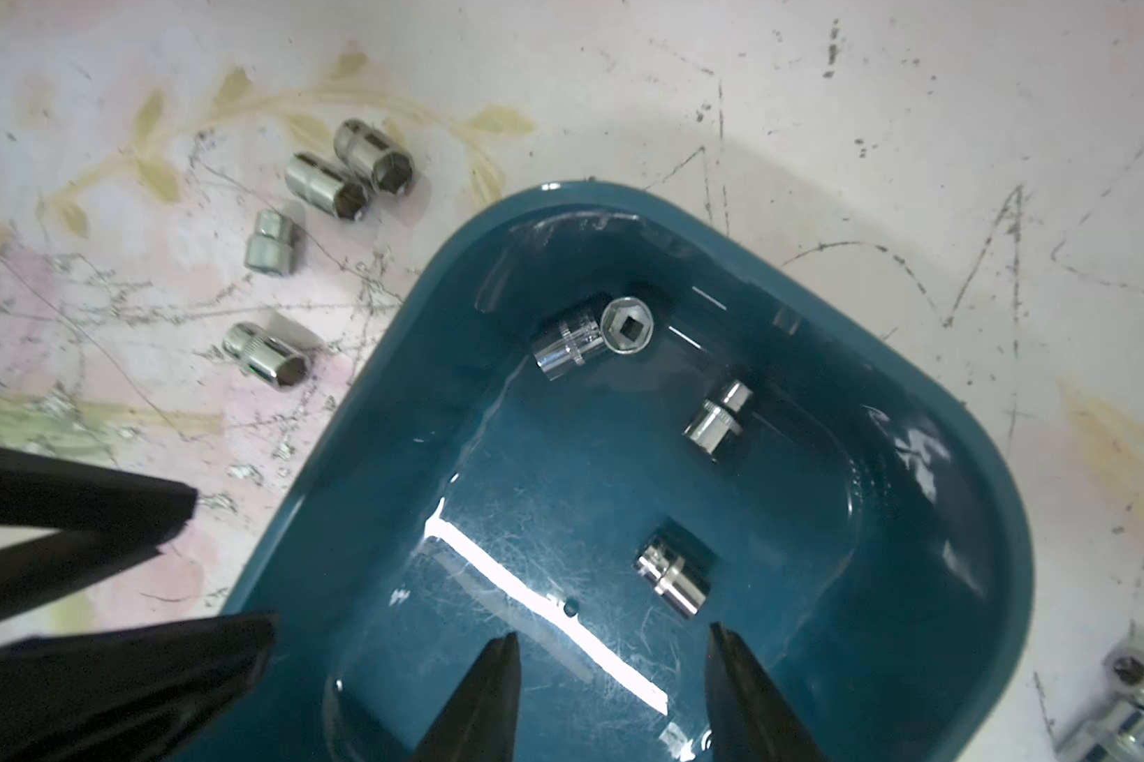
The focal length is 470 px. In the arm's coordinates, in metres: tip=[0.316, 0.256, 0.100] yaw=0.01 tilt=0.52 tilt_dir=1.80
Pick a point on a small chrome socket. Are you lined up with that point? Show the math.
Small chrome socket: pixel (369, 151)
Where the gripper would land: (636, 546)
Offset right in the picture ≈ -0.101 m
Offset up in the picture ≈ 0.139 m
Picture right, in the arm's axes = (cos(yaw), sin(yaw)) = (cos(0.01), sin(0.01)) = (1.000, 0.010)
Picture up, in the arm's axes = (-sin(yaw), cos(yaw)) = (-0.010, 1.000)
Move = offset right × picture right + offset up × picture up = -0.101 × (1.000, 0.010) + 0.139 × (-0.010, 1.000) = (-0.102, 0.138) m
New position = tip + move = (0.316, 0.256) + (-0.102, 0.138) = (0.214, 0.394) m
Distance to move = √((-0.102)² + 0.138²) = 0.172 m
Lined up (within 0.02 m)? 0.172 ≥ 0.02, so no
